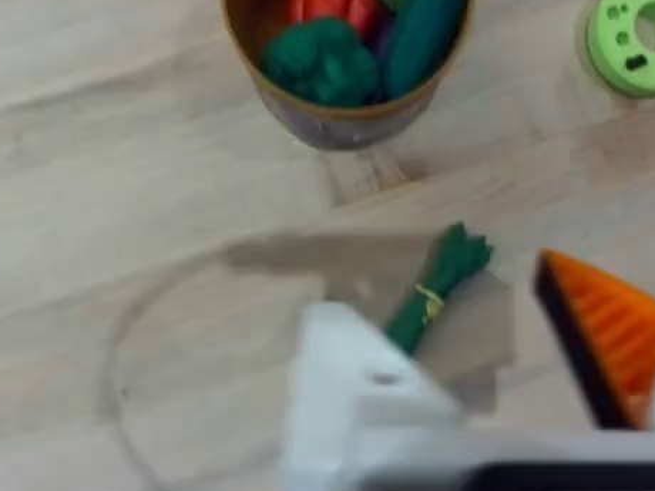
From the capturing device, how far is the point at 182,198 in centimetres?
37.5

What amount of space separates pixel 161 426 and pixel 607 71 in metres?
0.402

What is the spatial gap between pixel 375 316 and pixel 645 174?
8.88 inches

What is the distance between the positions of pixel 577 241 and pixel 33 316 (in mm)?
387

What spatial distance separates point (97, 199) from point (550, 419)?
1.165 feet

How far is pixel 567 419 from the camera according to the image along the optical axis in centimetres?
35.8

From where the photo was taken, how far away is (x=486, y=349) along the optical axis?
36.2cm

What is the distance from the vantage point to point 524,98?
14.73 inches

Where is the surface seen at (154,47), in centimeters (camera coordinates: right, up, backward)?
(-12.4, 14.2, -38.3)

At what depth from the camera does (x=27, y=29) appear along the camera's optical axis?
385mm

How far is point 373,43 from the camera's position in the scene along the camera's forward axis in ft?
1.093

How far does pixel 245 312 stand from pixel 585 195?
0.853ft

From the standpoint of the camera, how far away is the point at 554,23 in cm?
37.8

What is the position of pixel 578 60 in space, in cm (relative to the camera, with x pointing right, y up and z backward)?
(18.7, 13.8, -37.5)

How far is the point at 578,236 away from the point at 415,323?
0.140 metres

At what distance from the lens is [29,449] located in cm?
36.4

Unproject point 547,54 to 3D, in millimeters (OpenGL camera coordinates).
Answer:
(164, 142, -376)

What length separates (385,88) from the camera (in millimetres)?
314
